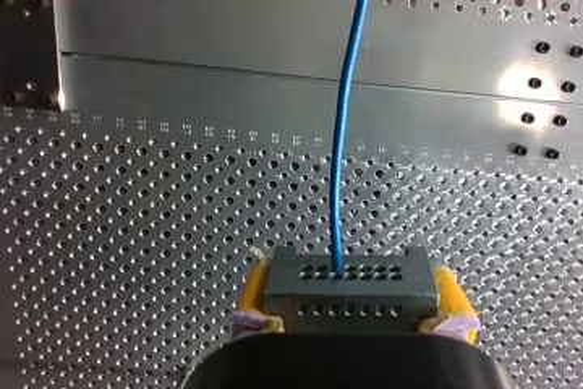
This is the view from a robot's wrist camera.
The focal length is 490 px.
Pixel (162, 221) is 0.0 centimeters above the table.
